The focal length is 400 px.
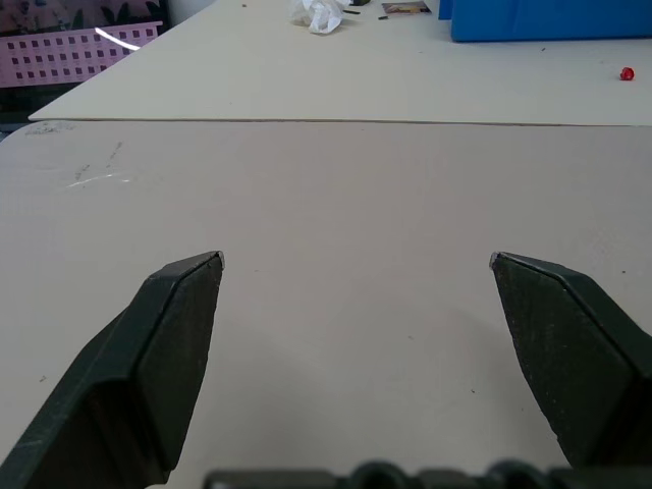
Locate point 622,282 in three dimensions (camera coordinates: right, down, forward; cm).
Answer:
(10.7, 1.3, 14.3)

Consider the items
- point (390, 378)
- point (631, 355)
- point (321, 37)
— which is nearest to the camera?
point (631, 355)

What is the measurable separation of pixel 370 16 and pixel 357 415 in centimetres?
51.3

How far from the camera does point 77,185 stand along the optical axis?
217 millimetres

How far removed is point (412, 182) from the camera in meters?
0.20

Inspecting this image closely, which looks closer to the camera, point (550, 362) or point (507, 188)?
point (550, 362)

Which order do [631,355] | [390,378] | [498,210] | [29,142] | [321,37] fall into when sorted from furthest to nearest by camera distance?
[321,37]
[29,142]
[498,210]
[390,378]
[631,355]

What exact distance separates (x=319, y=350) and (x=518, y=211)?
110 millimetres

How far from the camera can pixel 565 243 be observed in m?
0.16

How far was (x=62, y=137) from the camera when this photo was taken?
0.872 feet

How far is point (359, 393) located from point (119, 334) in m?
0.07

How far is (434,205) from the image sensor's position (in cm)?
18.1

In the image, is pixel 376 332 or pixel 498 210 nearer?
pixel 376 332

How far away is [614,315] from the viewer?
67 millimetres

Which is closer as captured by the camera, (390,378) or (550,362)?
(550,362)

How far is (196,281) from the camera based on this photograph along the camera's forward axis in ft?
0.26

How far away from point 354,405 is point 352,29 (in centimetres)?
44.7

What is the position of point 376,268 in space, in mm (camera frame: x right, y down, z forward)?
(19, 8, 152)

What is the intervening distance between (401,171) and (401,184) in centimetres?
1.3

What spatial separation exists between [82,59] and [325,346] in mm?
873

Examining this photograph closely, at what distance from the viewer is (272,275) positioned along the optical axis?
0.503 ft

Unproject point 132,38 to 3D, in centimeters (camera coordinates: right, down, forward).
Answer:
(-35.7, -38.6, 73.6)

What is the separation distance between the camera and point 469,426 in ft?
0.35
